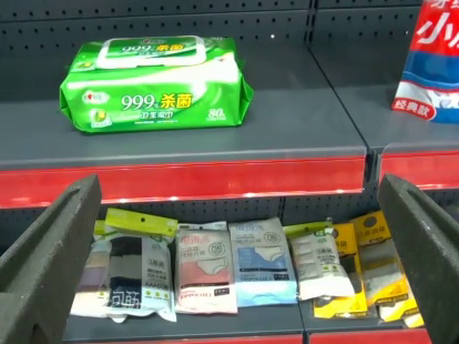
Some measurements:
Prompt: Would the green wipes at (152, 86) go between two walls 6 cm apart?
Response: No

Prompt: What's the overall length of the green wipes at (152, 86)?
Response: Approx. 18.9 cm

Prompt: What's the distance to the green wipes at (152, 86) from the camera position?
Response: Approx. 37.6 cm

